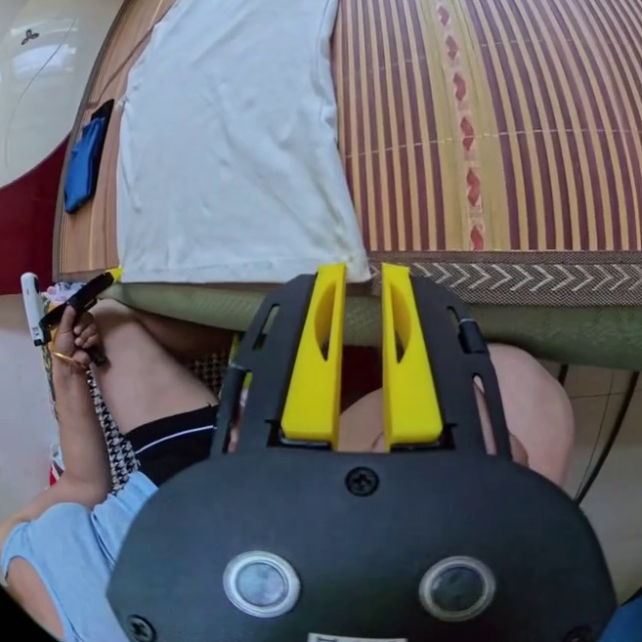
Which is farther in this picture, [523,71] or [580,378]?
[580,378]

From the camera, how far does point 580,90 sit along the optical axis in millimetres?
85

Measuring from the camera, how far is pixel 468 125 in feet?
0.480

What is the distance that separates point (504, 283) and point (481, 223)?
0.047 m

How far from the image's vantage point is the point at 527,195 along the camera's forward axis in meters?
0.137

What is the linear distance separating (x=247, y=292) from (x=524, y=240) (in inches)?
11.45

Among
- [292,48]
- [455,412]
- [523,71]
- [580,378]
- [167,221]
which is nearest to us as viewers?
[455,412]

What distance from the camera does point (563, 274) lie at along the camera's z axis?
0.134 metres

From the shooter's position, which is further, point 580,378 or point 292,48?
point 580,378

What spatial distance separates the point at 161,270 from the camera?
0.433m

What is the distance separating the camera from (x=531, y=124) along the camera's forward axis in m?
0.119

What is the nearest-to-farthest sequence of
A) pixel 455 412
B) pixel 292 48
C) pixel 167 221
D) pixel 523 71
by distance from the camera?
1. pixel 455 412
2. pixel 523 71
3. pixel 292 48
4. pixel 167 221

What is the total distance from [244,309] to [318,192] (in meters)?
0.186

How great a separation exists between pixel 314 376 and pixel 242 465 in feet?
0.101

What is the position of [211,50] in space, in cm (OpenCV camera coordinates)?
(-20.5, -41.8, 28.5)

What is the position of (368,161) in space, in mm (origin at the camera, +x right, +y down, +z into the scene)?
(37, -132, 200)

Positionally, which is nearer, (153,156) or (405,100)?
(405,100)

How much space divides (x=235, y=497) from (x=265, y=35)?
0.436 meters

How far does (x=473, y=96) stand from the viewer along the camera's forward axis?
0.447 ft

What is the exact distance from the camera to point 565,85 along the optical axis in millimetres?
91

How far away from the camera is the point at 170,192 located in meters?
0.384

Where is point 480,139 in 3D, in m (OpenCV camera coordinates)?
(0.113, -0.129, 0.144)

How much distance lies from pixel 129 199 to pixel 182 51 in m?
0.331
